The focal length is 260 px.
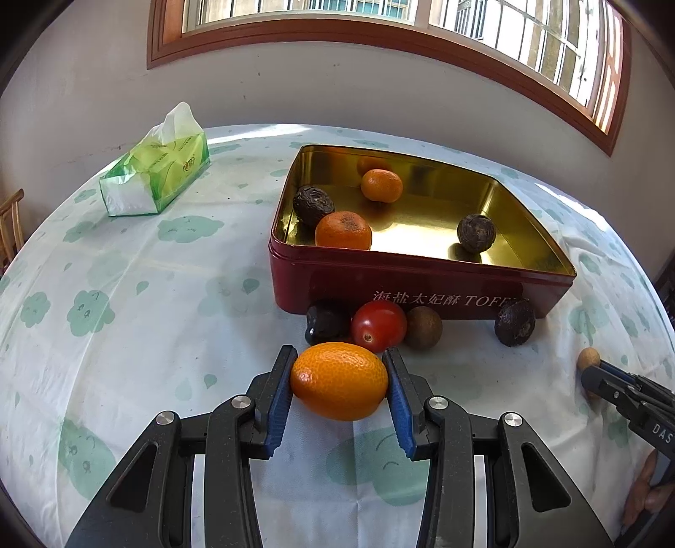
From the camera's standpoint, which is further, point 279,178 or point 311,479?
point 279,178

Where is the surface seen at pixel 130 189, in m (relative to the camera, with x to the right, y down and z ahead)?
(-0.222, -0.102, 0.195)

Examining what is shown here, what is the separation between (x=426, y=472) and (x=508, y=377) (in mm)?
85

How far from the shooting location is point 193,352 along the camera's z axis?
5.12 inches

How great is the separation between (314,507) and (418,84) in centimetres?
73.8

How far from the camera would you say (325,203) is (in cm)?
21.1

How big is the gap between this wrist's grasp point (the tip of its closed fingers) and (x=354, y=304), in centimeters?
3.2

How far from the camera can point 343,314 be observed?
14.0 cm

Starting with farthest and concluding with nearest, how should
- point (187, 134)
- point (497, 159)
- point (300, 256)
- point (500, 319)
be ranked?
1. point (497, 159)
2. point (187, 134)
3. point (500, 319)
4. point (300, 256)

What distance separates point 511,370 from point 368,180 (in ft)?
0.682

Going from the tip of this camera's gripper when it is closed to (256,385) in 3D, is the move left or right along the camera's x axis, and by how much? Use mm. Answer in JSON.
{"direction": "left", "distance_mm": 31}

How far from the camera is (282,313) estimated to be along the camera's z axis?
0.157 m

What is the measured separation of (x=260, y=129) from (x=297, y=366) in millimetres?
505

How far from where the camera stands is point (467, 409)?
0.123 meters

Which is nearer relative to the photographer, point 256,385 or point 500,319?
point 256,385

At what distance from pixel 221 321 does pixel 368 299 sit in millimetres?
90

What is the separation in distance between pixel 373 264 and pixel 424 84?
2.041 ft

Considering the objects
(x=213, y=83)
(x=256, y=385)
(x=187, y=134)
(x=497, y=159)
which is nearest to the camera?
(x=256, y=385)

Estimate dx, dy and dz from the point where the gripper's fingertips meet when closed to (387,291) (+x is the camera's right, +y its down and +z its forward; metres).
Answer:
(0.028, -0.031, 0.013)

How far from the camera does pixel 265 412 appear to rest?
74mm

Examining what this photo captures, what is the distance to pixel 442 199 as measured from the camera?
288 mm

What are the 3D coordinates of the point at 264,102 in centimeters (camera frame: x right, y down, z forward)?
(-19.1, -47.3, 52.6)

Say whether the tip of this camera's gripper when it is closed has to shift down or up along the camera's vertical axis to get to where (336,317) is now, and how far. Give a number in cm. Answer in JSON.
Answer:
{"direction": "up", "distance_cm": 1.8}

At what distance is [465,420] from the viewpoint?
67 millimetres

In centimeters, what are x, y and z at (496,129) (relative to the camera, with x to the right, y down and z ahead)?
(43.1, -42.8, 51.7)

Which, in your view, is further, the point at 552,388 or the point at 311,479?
the point at 552,388

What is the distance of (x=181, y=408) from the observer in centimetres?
10.6
